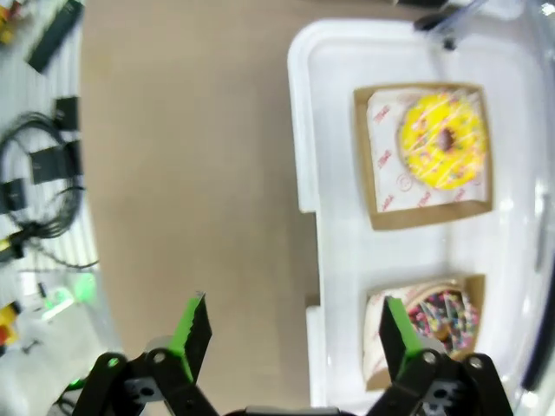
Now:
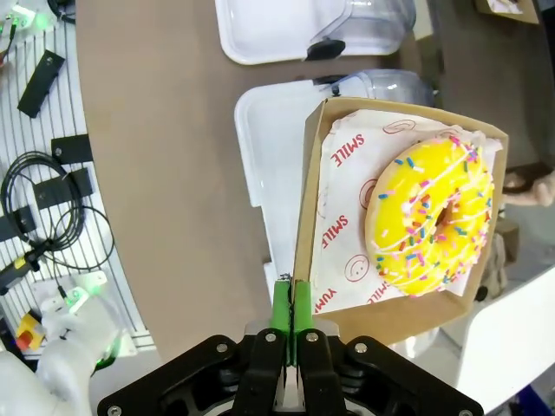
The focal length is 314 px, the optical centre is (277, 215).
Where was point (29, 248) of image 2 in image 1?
[15, 229]
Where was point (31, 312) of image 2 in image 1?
[14, 304]
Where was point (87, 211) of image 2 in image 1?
[83, 193]
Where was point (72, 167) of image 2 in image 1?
[72, 136]
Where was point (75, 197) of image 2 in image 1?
[71, 174]
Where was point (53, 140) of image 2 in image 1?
[56, 100]
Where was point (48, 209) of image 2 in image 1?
[41, 185]
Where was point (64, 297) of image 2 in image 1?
[43, 297]
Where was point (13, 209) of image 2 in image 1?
[4, 180]
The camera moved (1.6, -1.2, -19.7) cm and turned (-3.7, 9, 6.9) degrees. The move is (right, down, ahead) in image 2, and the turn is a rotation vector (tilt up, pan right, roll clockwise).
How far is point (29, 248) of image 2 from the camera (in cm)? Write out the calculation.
Same point in image 1: (15, 229)
Lens distortion: too large to triangulate
Depth ≈ 57.1 cm
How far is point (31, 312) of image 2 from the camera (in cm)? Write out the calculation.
Same point in image 1: (14, 304)
Lens distortion: too large to triangulate
Depth ≈ 60.8 cm
